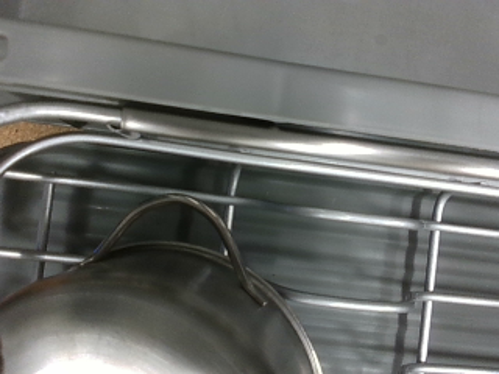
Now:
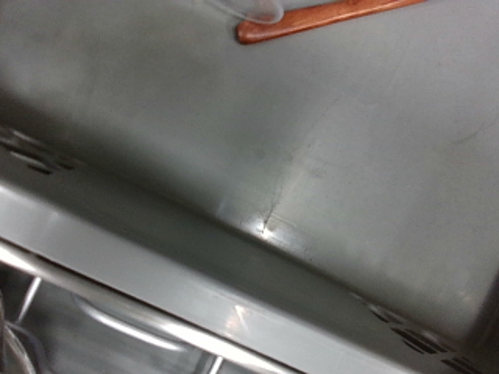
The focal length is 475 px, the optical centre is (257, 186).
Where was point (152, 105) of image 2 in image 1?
[258, 22]
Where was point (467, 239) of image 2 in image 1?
out of view
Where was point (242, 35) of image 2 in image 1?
out of view
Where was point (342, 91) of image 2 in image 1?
out of view
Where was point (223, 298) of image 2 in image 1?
[494, 107]
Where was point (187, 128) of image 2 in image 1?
[301, 33]
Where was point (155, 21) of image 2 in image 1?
out of view
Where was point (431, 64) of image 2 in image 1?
out of view
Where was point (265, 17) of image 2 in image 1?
out of view
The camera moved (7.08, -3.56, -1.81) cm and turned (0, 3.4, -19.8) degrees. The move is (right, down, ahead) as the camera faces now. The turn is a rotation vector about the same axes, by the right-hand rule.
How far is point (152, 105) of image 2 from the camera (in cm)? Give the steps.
Same point in image 1: (258, 22)
Lens distortion: small
Without the rotation = (258, 22) rotated by (0, -3.4, 19.8) degrees = (286, 28)
Disparity in x = 286 - 152 = 134 px
Pixels from centre = 286 - 257 = 29 px
Depth = (focal length · move right - pixels from centre · move ahead) / disparity = (475 · 7.08 - 29 · (-1.81)) / 134 = (3363 - (-52.49)) / 134 = 3415.49 / 134 = 25.5 cm
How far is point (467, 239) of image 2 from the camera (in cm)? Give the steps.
Same point in image 1: out of view, so can't triangulate
Depth by eye ≈ 28.8 cm
